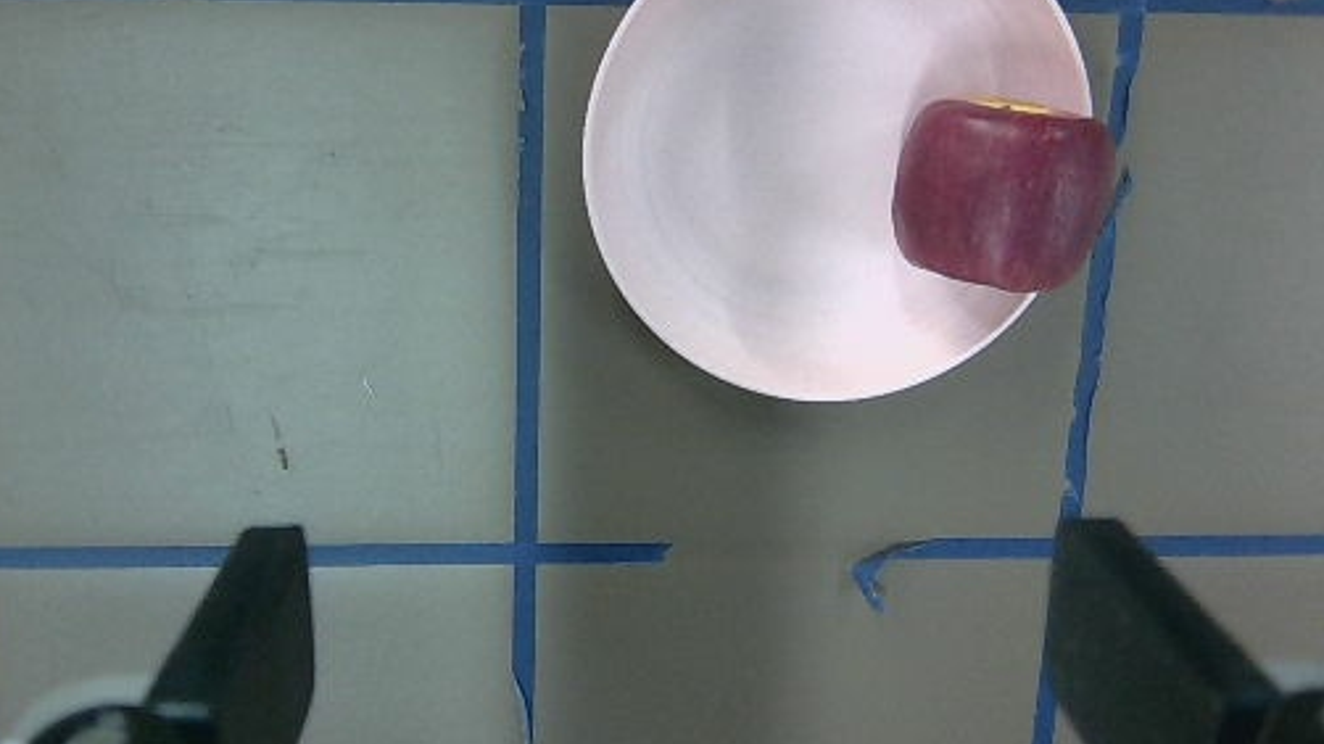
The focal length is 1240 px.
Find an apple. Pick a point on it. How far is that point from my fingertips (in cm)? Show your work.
Where the fingertips would meet: at (677, 553), depth ≈ 15.9 cm
Apple: at (1003, 180), depth ≈ 42.8 cm
Ahead = object depth - fingertip depth = 42.8 - 15.9 = 26.9 cm
Right of the fingertips ≈ 13.2 cm
Down from the fingertips ≈ -6.4 cm
Distance = √(ahead² + right² + down²) = √(26.9² + 13.2² + (-6.4)²) = 30.6 cm
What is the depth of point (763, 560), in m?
0.54
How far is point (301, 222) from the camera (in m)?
0.49
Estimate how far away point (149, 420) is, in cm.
50.6
